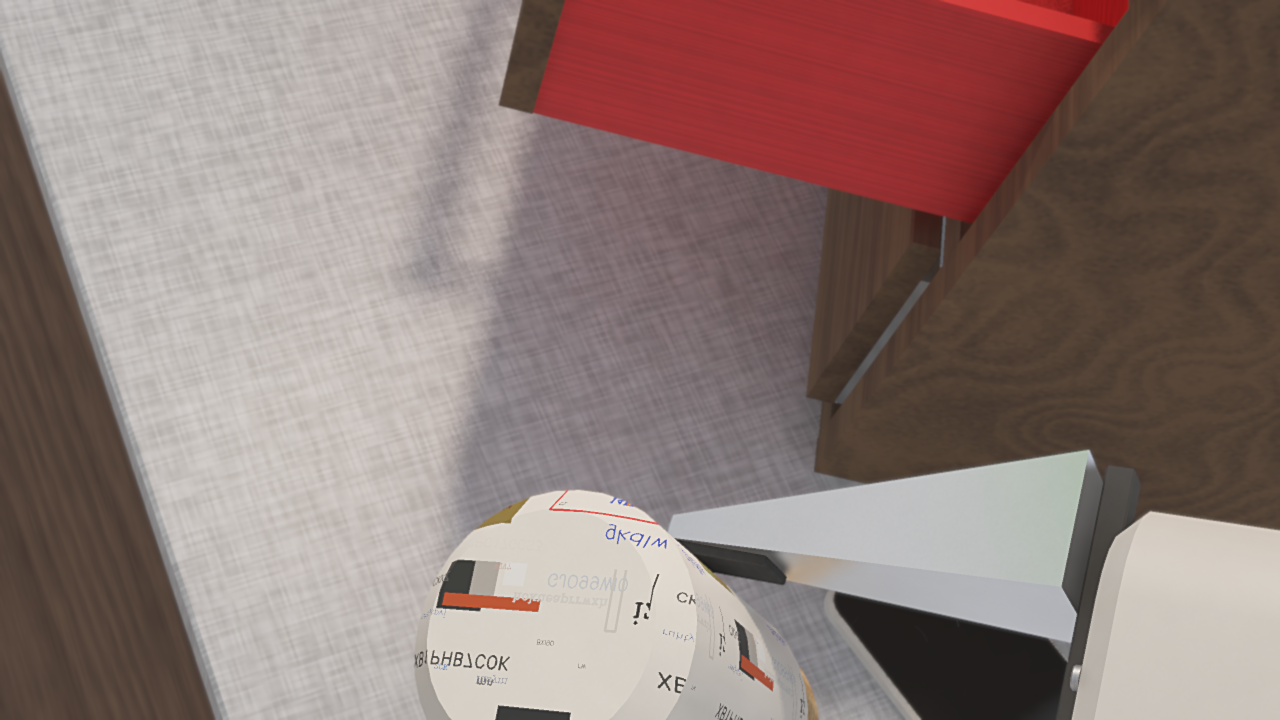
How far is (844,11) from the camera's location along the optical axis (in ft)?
1.756

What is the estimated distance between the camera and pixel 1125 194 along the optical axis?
551mm

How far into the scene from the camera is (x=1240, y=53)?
1.604 feet

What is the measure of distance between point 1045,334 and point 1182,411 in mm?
73

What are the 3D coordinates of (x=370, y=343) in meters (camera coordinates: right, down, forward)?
(-0.112, -0.007, 0.728)

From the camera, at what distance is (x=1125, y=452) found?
27.31 inches

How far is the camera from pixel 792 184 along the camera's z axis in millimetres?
814

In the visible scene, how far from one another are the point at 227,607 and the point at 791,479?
0.237 metres

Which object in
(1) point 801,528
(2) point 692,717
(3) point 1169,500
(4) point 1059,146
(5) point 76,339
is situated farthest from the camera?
(5) point 76,339

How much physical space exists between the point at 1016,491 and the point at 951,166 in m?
0.266

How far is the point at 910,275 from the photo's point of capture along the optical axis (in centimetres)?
65.1

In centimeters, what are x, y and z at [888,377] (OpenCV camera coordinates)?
(9.4, 0.7, 66.9)

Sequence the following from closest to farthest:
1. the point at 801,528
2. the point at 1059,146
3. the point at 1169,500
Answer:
the point at 801,528
the point at 1059,146
the point at 1169,500

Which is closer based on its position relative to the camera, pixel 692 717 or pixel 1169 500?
pixel 692 717

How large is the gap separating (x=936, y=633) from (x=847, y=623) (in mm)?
38

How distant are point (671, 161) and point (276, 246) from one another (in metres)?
0.185

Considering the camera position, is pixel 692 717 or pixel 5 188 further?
pixel 5 188

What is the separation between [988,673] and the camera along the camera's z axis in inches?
28.01

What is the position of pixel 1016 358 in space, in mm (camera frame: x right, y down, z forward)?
(138, -1, 644)

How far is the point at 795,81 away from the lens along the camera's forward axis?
56.7 centimetres

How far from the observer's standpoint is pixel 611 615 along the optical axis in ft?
1.099

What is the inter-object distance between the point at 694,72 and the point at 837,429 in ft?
0.673

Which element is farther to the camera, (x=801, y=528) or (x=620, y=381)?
(x=620, y=381)
